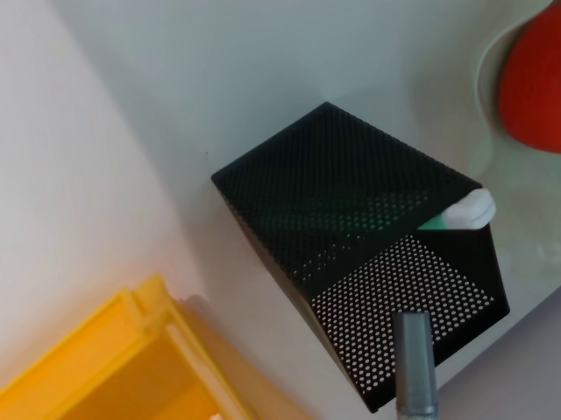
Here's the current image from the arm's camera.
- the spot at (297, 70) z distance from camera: 10.0 in
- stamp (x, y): not in view
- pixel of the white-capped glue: (465, 210)
